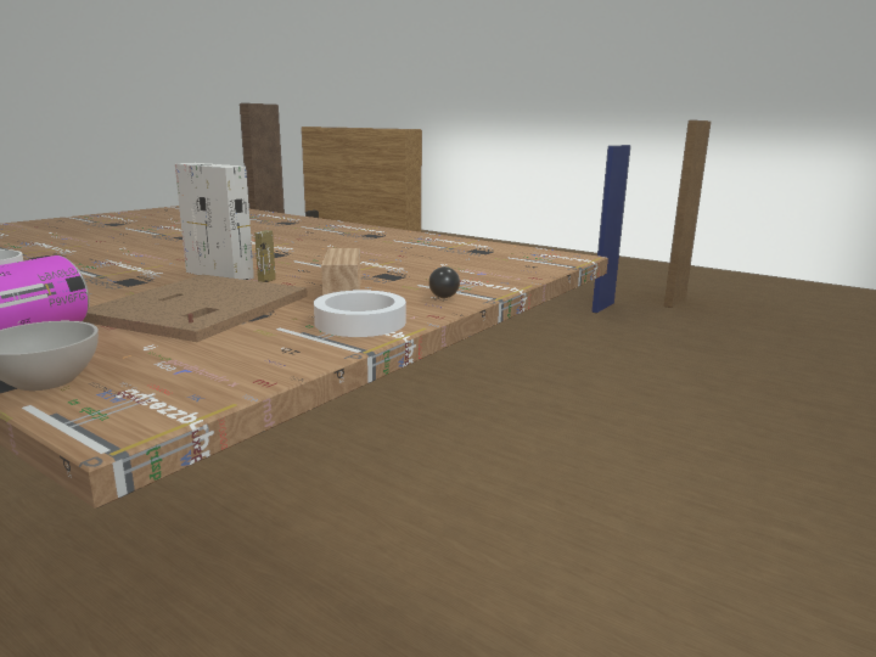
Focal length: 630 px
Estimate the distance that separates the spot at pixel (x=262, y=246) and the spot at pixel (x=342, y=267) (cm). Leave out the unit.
15.1

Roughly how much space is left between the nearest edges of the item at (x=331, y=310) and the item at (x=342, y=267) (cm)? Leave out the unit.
3.1

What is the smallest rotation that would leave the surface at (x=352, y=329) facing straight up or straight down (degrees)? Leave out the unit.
90

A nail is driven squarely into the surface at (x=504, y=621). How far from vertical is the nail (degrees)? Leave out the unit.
0

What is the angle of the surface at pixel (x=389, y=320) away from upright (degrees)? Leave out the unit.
0

